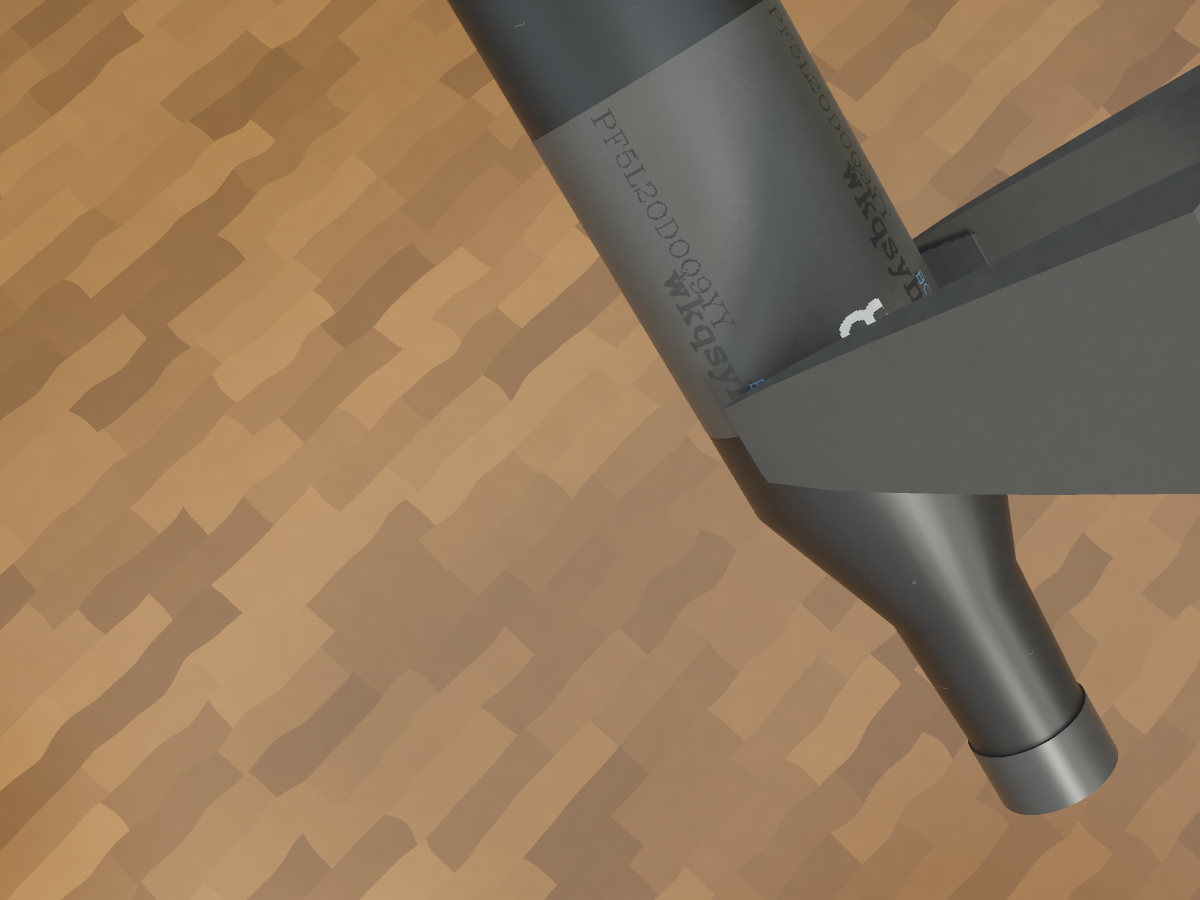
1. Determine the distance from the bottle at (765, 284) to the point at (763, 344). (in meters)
0.012 m.
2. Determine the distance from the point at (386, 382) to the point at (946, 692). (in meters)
1.239 m.
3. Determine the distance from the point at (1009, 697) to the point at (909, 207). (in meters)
1.336 m.
